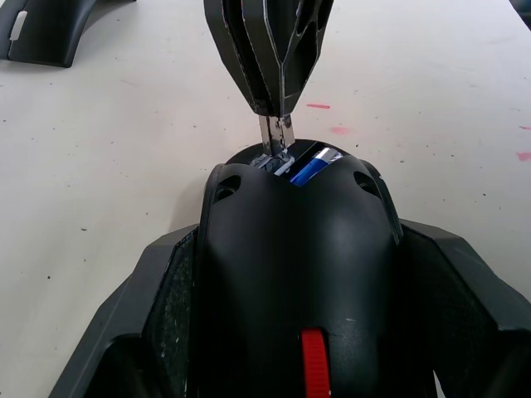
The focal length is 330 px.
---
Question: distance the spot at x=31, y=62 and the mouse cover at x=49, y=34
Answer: 1.9 cm.

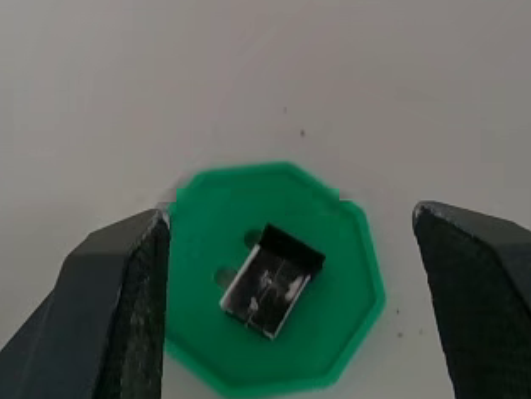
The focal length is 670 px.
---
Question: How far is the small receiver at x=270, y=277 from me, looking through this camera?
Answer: 12.8 cm.

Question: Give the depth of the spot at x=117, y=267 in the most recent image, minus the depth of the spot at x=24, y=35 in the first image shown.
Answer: -10.8 cm.

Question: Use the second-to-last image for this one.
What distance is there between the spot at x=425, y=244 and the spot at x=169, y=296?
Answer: 5.9 cm.

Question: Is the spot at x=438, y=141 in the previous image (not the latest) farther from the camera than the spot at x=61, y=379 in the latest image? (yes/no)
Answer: Yes.

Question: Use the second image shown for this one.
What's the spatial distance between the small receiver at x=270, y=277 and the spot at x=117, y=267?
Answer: 5.8 cm.

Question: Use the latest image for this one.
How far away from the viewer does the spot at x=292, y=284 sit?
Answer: 12.7 cm.

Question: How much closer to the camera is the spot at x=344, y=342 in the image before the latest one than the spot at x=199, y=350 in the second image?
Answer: 5.4 cm.

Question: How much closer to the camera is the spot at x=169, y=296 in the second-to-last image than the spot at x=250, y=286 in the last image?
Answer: 6.1 cm.

